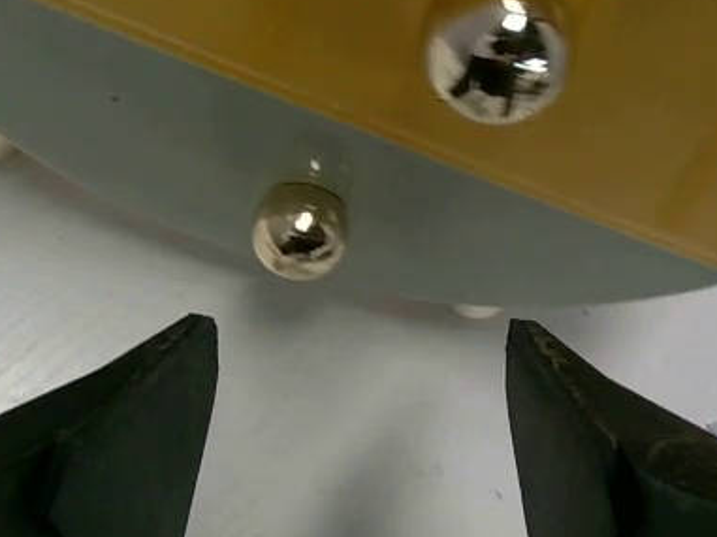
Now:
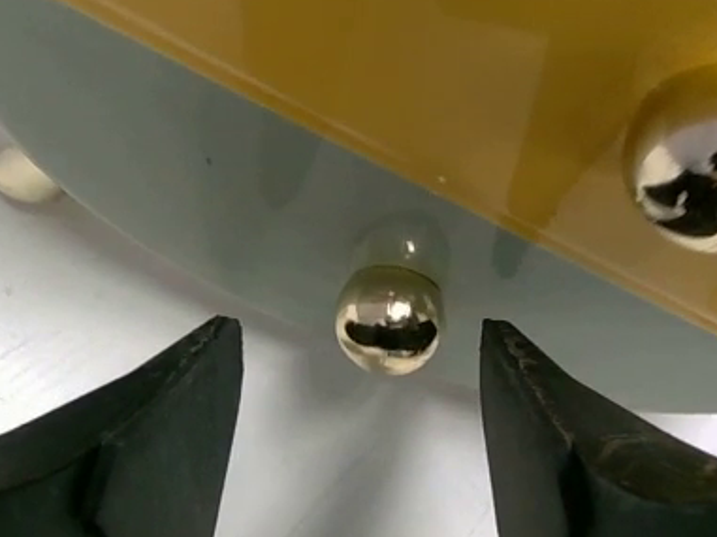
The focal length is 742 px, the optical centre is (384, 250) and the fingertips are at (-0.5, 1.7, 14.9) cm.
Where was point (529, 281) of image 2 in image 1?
[414, 188]
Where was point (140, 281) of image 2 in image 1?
[95, 223]
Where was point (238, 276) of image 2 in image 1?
[170, 206]
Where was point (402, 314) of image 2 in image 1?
[307, 225]
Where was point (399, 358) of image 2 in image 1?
[310, 263]
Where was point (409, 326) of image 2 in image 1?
[314, 235]
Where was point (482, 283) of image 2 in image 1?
[382, 194]
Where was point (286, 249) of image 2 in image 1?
[202, 176]
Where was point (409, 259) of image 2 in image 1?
[314, 176]
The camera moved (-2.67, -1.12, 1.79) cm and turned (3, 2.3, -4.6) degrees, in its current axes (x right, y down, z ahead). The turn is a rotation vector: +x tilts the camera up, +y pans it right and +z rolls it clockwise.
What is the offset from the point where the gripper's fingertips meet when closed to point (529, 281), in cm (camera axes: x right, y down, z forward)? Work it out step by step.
In image 1: (414, 188)
Lens distortion: small
With the camera's turn undone = (414, 188) rotated by (-3, -2.3, 4.6) degrees = (387, 228)
Disparity in x = 387 - 529 = -142 px
Pixels from centre = 387 - 384 = 3 px
Depth = (focal length * move right - pixels from centre * move ahead) / disparity = (742 * (-2.67) - 3 * 1.79) / (-142) = (-1981.14 - 5.37) / (-142) = -1986.51 / (-142) = 14.0 cm
Right of the camera = (x - centre x) * depth / focal length = (529 - 384) * 14.0 / 742 = 2.7 cm
Down from the camera = (y - centre y) * depth / focal length = (281 - 250) * 14.0 / 742 = 0.6 cm
Offset = (right, down, depth) - fingertips = (2.7, 0.6, 14.0) - (-0.5, 1.7, 14.9) = (3.2, -1.1, -0.9) cm
Between the fingers? maybe
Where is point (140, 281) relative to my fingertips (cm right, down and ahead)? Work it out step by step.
In image 1: (95, 223)
Lens distortion: small
With the camera's turn undone = (95, 223) rotated by (-3, -2.3, 4.6) degrees = (62, 237)
Disparity in x = 62 - 140 = -78 px
Pixels from centre = 62 - 384 = -322 px
Depth = (focal length * move right - pixels from centre * move ahead) / disparity = (742 * (-2.67) - (-322) * 1.79) / (-78) = (-1981.14 - (-576.38)) / (-78) = -1404.76 / (-78) = 18.0 cm
Right of the camera = (x - centre x) * depth / focal length = (140 - 384) * 18.0 / 742 = -5.9 cm
Down from the camera = (y - centre y) * depth / focal length = (281 - 250) * 18.0 / 742 = 0.8 cm
Offset = (right, down, depth) - fingertips = (-5.9, 0.8, 18.0) - (-0.5, 1.7, 14.9) = (-5.4, -0.9, 3.1) cm
Between the fingers? no
